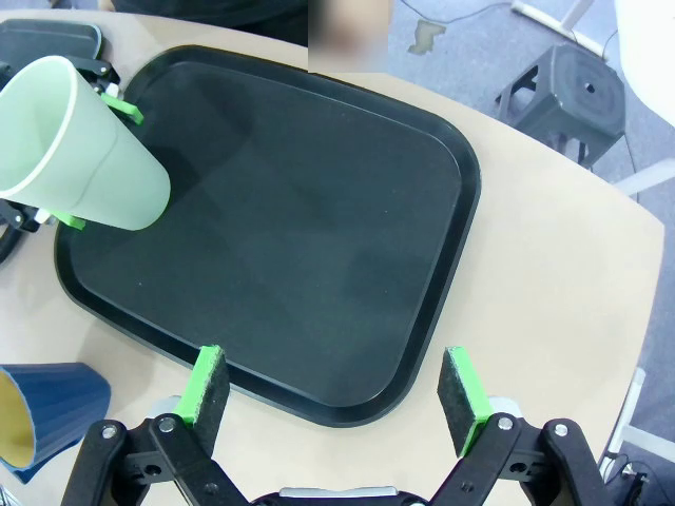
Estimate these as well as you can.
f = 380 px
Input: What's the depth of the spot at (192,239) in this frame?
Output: 30.4 cm.
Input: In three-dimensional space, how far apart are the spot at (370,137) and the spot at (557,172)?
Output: 18.1 cm.
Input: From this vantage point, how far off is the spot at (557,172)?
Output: 31.4 cm.
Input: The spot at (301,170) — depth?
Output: 31.0 cm.
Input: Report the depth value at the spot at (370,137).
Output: 31.2 cm.
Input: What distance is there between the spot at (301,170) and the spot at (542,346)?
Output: 25.8 cm.
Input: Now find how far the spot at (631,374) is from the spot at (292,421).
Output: 33.3 cm.
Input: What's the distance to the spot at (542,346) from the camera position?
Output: 29.7 cm.
